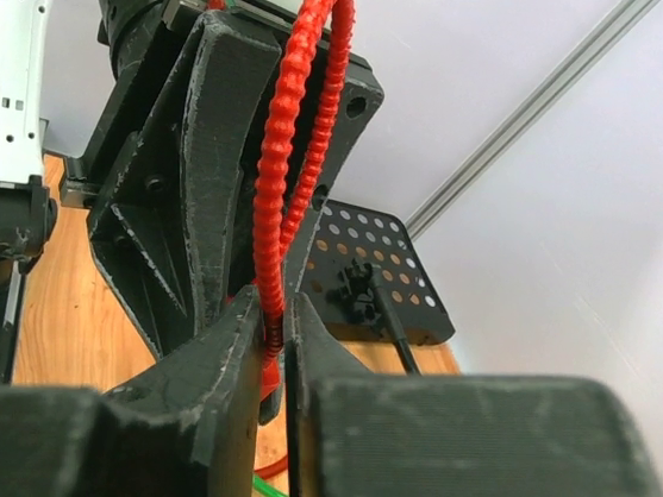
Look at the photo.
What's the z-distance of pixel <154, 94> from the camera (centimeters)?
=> 15.4 cm
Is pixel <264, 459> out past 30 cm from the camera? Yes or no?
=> yes
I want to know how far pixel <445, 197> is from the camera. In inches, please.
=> 41.4 in
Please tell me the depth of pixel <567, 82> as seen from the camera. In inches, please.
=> 35.5 in
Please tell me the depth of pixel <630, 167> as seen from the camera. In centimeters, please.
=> 80.2 cm
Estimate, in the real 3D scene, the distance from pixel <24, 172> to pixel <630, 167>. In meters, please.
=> 0.814 m
